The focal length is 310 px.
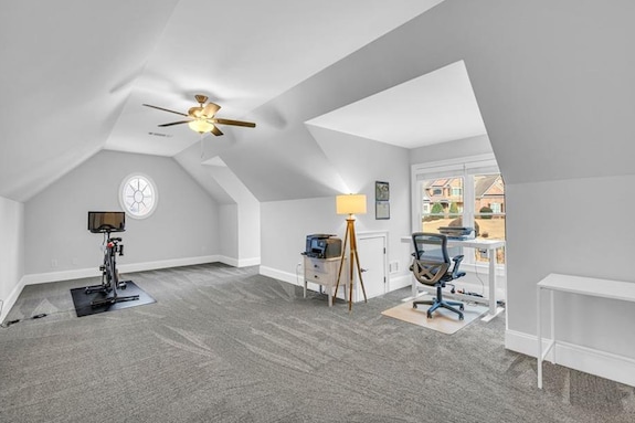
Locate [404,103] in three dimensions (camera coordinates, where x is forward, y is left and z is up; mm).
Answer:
(3394, -958, 1194)

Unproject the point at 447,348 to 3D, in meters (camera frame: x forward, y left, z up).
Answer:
(3.05, -1.27, -1.33)

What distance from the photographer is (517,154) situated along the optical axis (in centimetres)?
279

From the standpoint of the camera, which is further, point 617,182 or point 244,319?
point 244,319

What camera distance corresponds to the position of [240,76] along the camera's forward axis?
3163 mm

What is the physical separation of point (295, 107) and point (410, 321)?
2948 millimetres

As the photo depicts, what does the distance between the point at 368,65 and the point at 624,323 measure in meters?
2.98

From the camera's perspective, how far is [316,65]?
116 inches

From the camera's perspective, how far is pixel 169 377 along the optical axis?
2.59 metres

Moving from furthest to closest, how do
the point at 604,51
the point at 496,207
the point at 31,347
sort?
the point at 496,207
the point at 31,347
the point at 604,51

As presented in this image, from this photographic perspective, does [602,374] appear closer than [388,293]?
Yes

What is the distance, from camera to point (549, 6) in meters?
1.83

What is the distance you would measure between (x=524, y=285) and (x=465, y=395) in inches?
51.4

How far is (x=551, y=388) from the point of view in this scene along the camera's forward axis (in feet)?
7.79

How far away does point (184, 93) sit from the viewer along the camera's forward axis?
140 inches

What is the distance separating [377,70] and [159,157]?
6.58m

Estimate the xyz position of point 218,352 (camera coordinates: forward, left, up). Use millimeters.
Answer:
(3013, 965, -1368)

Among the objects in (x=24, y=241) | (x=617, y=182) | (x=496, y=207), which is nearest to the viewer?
(x=617, y=182)

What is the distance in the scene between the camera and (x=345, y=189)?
16.2ft

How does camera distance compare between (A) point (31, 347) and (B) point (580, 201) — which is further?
(A) point (31, 347)

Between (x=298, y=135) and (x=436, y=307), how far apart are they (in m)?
2.90

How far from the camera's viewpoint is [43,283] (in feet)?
20.0

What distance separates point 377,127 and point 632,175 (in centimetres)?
263
